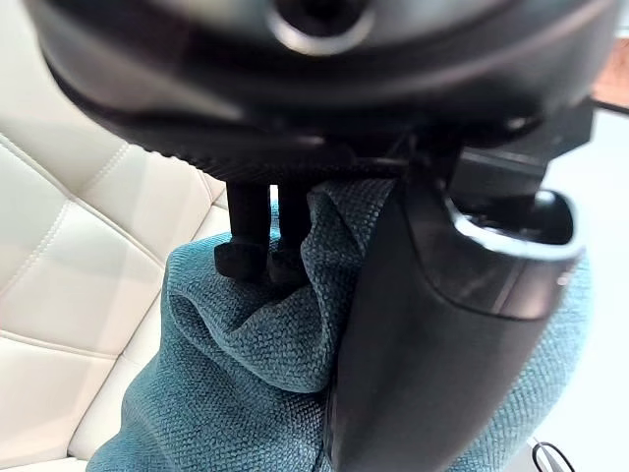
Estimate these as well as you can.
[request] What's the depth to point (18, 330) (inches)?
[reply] 14 inches
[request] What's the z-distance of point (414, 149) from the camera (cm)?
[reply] 5 centimetres
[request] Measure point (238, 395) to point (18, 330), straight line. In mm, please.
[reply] 466 millimetres
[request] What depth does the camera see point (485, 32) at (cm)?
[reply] 4 centimetres
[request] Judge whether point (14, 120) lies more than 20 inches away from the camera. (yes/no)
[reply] No
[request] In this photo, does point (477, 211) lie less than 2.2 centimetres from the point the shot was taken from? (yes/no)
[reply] No
